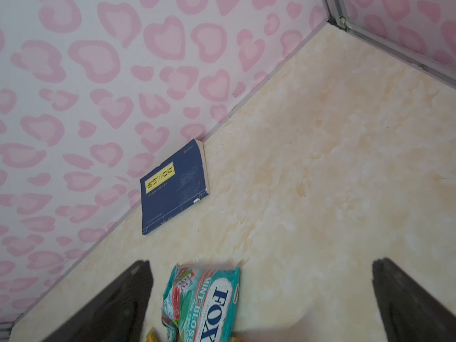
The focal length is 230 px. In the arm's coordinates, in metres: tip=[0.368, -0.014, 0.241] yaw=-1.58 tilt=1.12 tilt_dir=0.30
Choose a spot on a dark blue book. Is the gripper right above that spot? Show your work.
Dark blue book: pixel (175, 188)
Going straight down, the gripper lands at: (364, 288)
Gap right in the image ≈ -0.344 m
Gap up in the image ≈ 0.181 m
Image right, in the arm's axes = (cos(yaw), sin(yaw)) = (cos(-1.58), sin(-1.58)) = (-0.009, -1.000)
Image up, in the arm's axes = (-sin(yaw), cos(yaw)) = (1.000, -0.009)
Move = gap right × image right + gap up × image up = -0.344 × (-0.009, -1.000) + 0.181 × (1.000, -0.009) = (0.184, 0.342) m
Goal = tip + move = (0.368, -0.014) + (0.184, 0.342) = (0.552, 0.328) m
Distance to move = √(0.184² + 0.342²) = 0.388 m
Lined up (within 0.02 m)? 0.388 ≥ 0.02, so no
